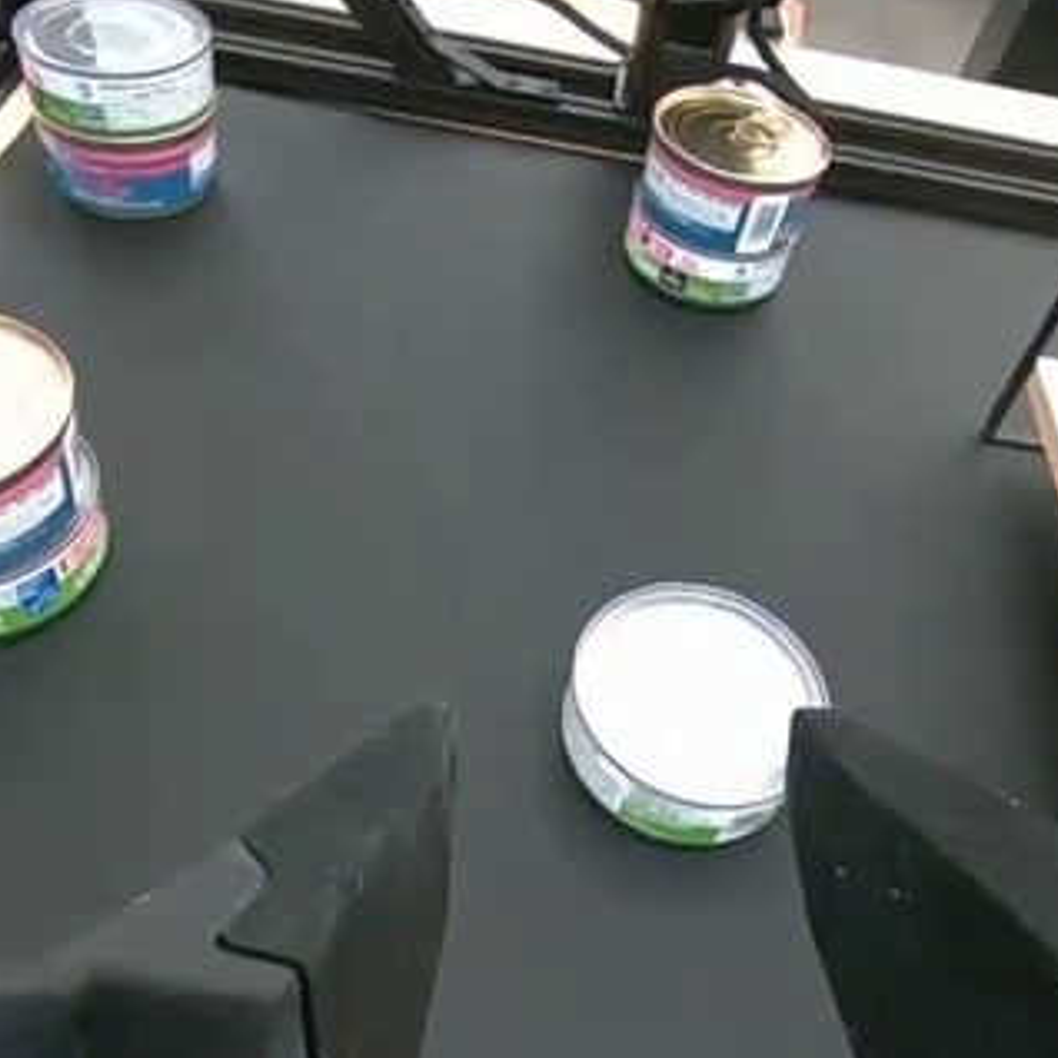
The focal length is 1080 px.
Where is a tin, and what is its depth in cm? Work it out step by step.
Location: (697, 670)
Endpoints: (632, 826), (736, 596)
Apparent size = sqrt((736 - 632)^2 + (826 - 596)^2) = 252 px
True size ≈ 8.8 cm
Depth = focal length * true size / apparent size = 1080 * 8.8 / 252 = 37.7 cm
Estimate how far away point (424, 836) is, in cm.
8.7
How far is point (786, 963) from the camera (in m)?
0.332
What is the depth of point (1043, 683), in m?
0.418
